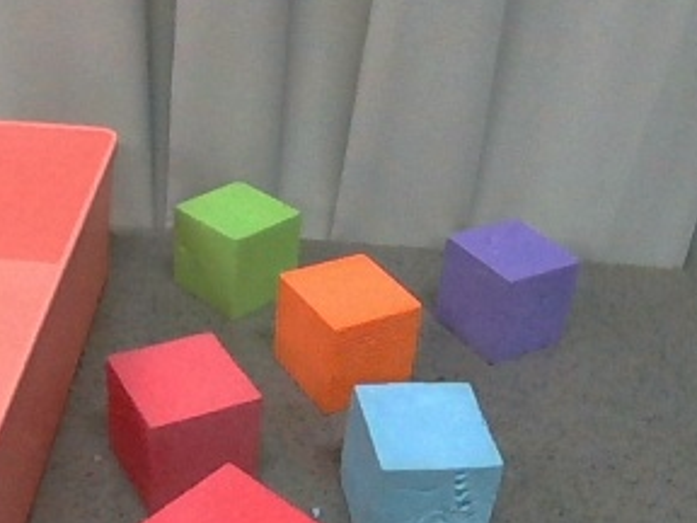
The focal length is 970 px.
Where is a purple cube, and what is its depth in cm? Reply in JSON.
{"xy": [504, 291], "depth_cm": 57.5}
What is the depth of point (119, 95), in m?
0.673
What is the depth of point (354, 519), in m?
0.471
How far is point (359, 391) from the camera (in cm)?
47.2
